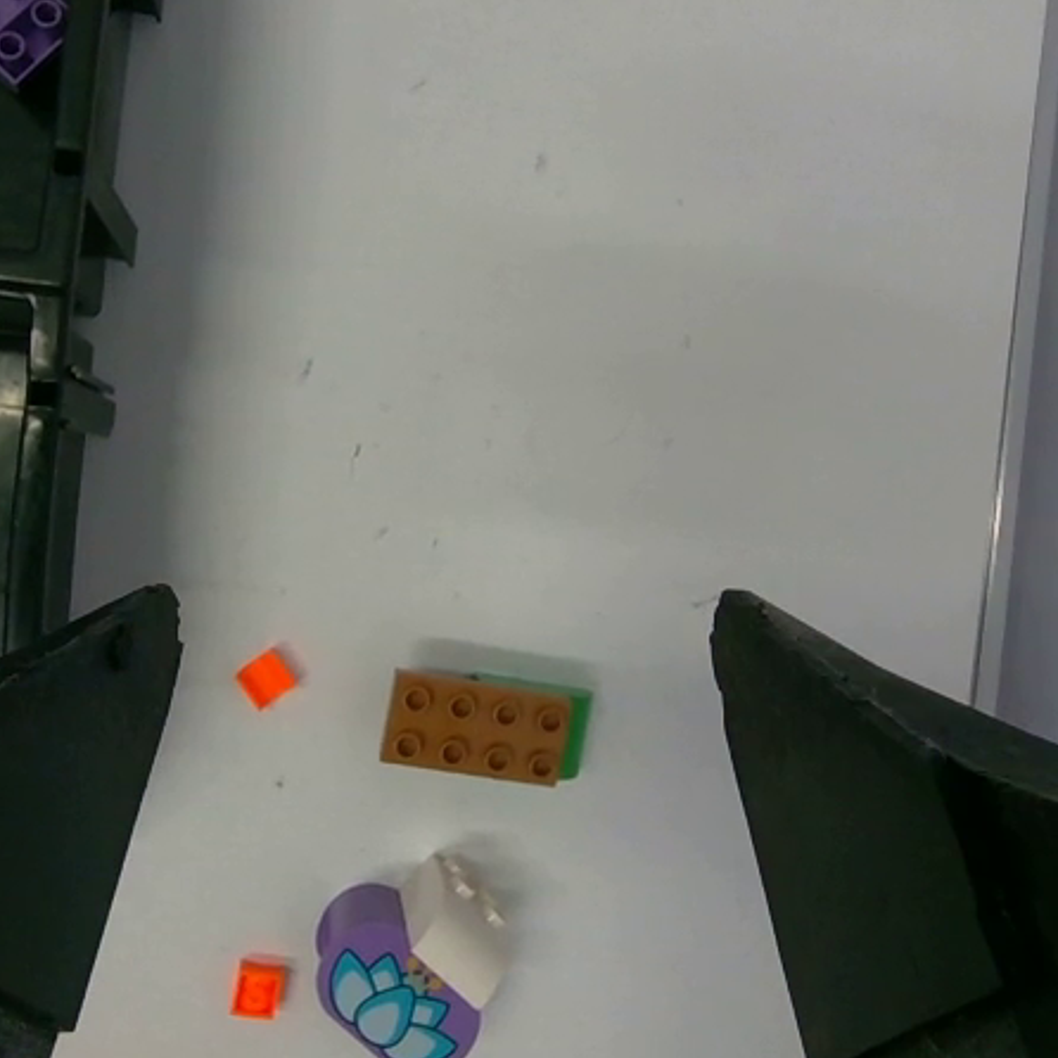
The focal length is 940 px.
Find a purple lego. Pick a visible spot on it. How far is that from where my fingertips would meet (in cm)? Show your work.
Where the fingertips would meet: at (440, 609), depth ≈ 14.9 cm
Purple lego: at (378, 995), depth ≈ 31.6 cm
Forward = object depth - fingertip depth = 31.6 - 14.9 = 16.7 cm
Right of the fingertips ≈ -2.7 cm
Down from the fingertips ≈ 15.3 cm
Straight-line distance = √(forward² + right² + down²) = √(16.7² + (-2.7)² + 15.3²) = 22.8 cm
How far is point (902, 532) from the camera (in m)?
0.386
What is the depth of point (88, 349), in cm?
31.9
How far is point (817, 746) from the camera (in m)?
0.102
